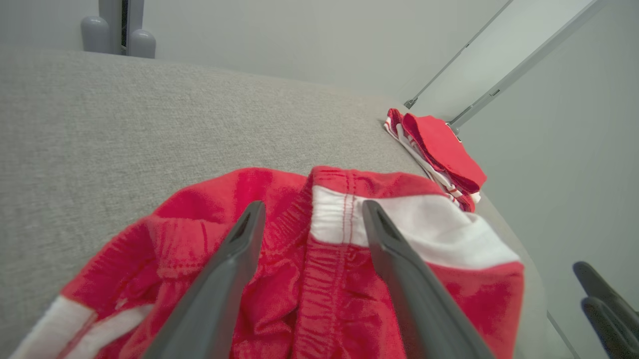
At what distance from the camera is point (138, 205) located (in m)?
0.126

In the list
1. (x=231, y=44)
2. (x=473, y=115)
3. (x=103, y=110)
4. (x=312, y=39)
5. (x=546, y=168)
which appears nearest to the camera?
(x=103, y=110)

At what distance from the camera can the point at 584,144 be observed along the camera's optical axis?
30.06 inches

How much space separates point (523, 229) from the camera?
2.902 feet

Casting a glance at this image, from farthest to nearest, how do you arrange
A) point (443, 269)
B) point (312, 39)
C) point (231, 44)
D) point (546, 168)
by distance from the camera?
1. point (546, 168)
2. point (312, 39)
3. point (231, 44)
4. point (443, 269)

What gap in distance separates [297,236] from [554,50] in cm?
121.9

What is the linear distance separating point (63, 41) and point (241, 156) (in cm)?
45.9

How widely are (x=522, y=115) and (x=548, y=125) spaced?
3.56 inches

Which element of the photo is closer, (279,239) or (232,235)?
(232,235)

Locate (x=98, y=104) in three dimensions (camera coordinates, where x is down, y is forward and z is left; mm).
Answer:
(-55, 149, 140)

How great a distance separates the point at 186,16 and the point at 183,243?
0.518 metres

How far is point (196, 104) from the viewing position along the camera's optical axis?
0.193 metres

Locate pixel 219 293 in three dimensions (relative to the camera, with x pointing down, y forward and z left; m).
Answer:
(0.028, 0.066, 0.027)

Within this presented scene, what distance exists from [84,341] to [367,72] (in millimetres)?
890

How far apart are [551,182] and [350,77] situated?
792mm

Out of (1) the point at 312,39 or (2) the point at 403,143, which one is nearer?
(2) the point at 403,143

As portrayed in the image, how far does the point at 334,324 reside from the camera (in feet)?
0.348

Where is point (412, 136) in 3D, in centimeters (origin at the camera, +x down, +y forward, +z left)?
(-7.6, 34.5, -13.2)

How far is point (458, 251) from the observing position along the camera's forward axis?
0.342 feet

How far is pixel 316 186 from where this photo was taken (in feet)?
0.380

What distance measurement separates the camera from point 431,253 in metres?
0.106

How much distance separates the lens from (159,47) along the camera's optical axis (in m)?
0.455

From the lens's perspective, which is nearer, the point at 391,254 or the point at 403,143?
the point at 391,254
